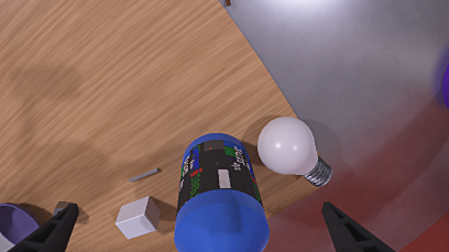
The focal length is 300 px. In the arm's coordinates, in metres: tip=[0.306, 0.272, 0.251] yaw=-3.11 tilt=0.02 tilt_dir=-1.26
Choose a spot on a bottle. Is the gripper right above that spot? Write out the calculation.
Bottle: pixel (220, 218)
Spot straight below the gripper: (200, 94)
Offset right in the image ≈ 0.013 m
Offset up in the image ≈ -0.045 m
Image right, in the arm's axes = (cos(yaw), sin(yaw)) = (cos(-3.11), sin(-3.11)) = (-1.000, -0.032)
Image up, in the arm's axes = (-sin(yaw), cos(yaw)) = (0.032, -1.000)
Move = offset right × image right + offset up × image up = 0.013 × (-1.000, -0.032) + (-0.045) × (0.032, -1.000) = (-0.014, 0.045) m
Target = tip + move = (0.306, 0.272) + (-0.014, 0.045) = (0.292, 0.317) m
Distance to move = √((-0.014)² + 0.045²) = 0.047 m
Lined up (within 0.02 m)? 0.047 ≥ 0.02, so no
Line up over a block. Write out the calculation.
Block: pixel (138, 218)
Spot straight below the gripper: (200, 94)
Offset right in the image ≈ -0.065 m
Offset up in the image ≈ -0.121 m
Image right, in the arm's axes = (cos(yaw), sin(yaw)) = (cos(-3.11), sin(-3.11)) = (-1.000, -0.032)
Image up, in the arm's axes = (-sin(yaw), cos(yaw)) = (0.032, -1.000)
Move = offset right × image right + offset up × image up = -0.065 × (-1.000, -0.032) + (-0.121) × (0.032, -1.000) = (0.061, 0.123) m
Target = tip + move = (0.306, 0.272) + (0.061, 0.123) = (0.367, 0.395) m
Distance to move = √(0.061² + 0.123²) = 0.137 m
Lined up already (within 0.02 m)? 0.137 ≥ 0.02, so no
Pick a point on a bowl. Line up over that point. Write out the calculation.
Bowl: pixel (14, 221)
Spot straight below the gripper: (200, 94)
Offset right in the image ≈ -0.255 m
Offset up in the image ≈ -0.176 m
Image right, in the arm's axes = (cos(yaw), sin(yaw)) = (cos(-3.11), sin(-3.11)) = (-1.000, -0.032)
Image up, in the arm's axes = (-sin(yaw), cos(yaw)) = (0.032, -1.000)
Move = offset right × image right + offset up × image up = -0.255 × (-1.000, -0.032) + (-0.176) × (0.032, -1.000) = (0.249, 0.184) m
Target = tip + move = (0.306, 0.272) + (0.249, 0.184) = (0.555, 0.456) m
Distance to move = √(0.249² + 0.184²) = 0.310 m
Lined up already (within 0.02 m)? 0.310 ≥ 0.02, so no
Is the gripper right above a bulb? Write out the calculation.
Bulb: pixel (292, 151)
Spot straight below the gripper: (200, 94)
Offset right in the image ≈ 0.075 m
Offset up in the image ≈ -0.034 m
Image right, in the arm's axes = (cos(yaw), sin(yaw)) = (cos(-3.11), sin(-3.11)) = (-1.000, -0.032)
Image up, in the arm's axes = (-sin(yaw), cos(yaw)) = (0.032, -1.000)
Move = offset right × image right + offset up × image up = 0.075 × (-1.000, -0.032) + (-0.034) × (0.032, -1.000) = (-0.076, 0.032) m
Target = tip + move = (0.306, 0.272) + (-0.076, 0.032) = (0.230, 0.304) m
Distance to move = √((-0.076)² + 0.032²) = 0.082 m
Lined up (within 0.02 m)? 0.082 ≥ 0.02, so no
